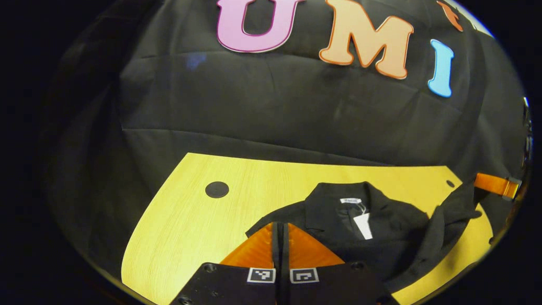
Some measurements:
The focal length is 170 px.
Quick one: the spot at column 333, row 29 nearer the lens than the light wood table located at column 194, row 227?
nope
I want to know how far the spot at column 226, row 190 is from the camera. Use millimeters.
338 mm
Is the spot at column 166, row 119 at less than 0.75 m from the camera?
yep
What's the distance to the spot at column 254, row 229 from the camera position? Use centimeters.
25.2 cm
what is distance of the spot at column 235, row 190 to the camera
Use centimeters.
34.3 cm
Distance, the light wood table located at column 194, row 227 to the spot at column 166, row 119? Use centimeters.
50.6 cm
